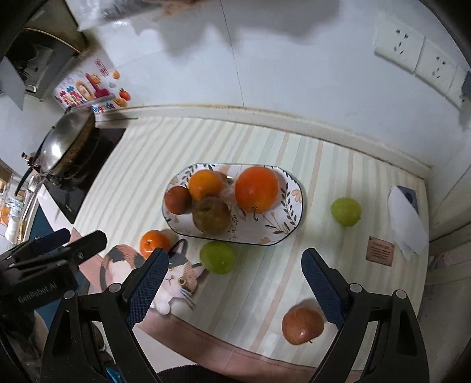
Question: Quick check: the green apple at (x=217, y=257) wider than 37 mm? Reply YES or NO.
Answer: YES.

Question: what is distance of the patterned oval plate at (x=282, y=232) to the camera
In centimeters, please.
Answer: It's roughly 30.0 cm from the lens.

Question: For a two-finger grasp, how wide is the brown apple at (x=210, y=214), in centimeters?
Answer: Somewhere near 6.3 cm.

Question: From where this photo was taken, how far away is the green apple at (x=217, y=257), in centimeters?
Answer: Its depth is about 27.4 cm.

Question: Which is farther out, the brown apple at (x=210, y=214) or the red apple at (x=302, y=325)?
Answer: That would be the brown apple.

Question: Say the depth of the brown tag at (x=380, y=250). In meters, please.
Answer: I'd say 0.263 m.

